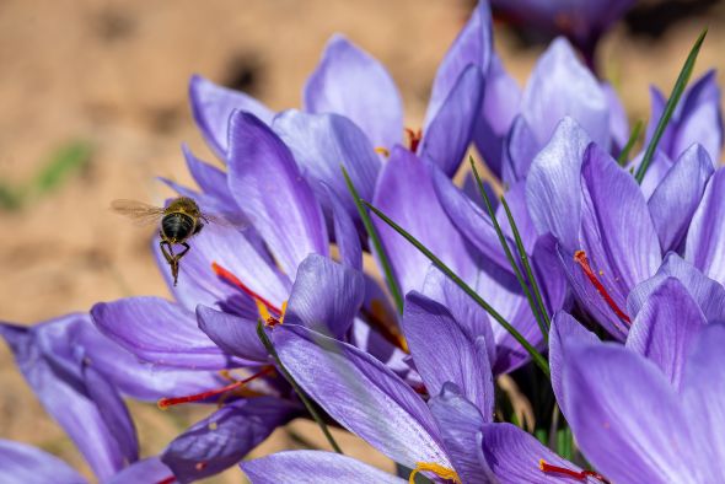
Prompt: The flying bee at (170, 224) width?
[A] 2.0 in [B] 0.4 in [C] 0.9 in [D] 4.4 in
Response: [C] 0.9 in

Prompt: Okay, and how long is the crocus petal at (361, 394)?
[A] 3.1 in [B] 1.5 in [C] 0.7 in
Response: [B] 1.5 in

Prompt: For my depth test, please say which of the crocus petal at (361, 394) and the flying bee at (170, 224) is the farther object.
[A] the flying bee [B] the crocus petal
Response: [A] the flying bee

